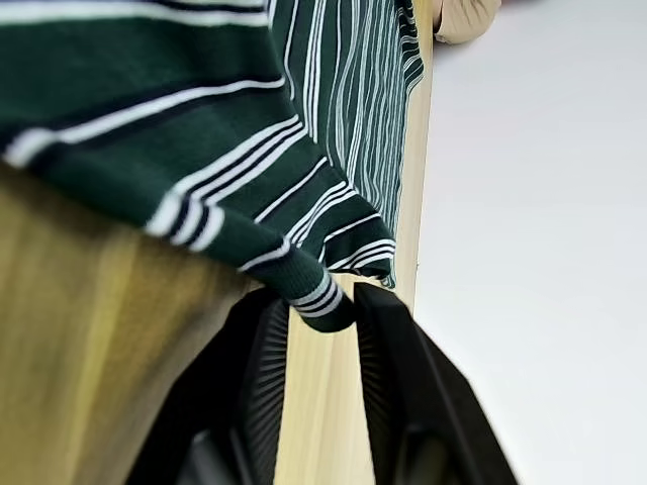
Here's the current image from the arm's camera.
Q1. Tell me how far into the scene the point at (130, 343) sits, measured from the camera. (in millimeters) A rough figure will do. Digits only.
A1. 83

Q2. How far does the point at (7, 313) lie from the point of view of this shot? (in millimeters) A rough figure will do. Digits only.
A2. 62

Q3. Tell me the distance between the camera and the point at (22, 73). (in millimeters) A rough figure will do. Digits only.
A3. 52

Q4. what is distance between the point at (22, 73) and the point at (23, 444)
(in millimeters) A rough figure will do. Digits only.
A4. 74

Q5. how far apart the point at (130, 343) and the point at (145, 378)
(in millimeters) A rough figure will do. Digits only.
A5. 10

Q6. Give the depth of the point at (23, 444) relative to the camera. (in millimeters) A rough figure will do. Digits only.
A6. 64

